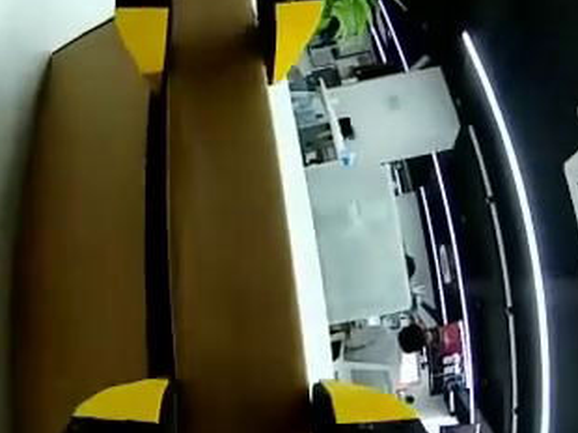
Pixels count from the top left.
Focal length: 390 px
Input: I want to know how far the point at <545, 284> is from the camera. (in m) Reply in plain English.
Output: It's roughly 3.36 m from the lens.
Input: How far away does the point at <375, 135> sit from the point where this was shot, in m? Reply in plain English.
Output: The camera is 5.31 m from the point at <375, 135>.
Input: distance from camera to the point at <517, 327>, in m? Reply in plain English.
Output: Somewhere near 4.12 m.
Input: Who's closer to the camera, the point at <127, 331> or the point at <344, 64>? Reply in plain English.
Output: I'd say the point at <127, 331>.
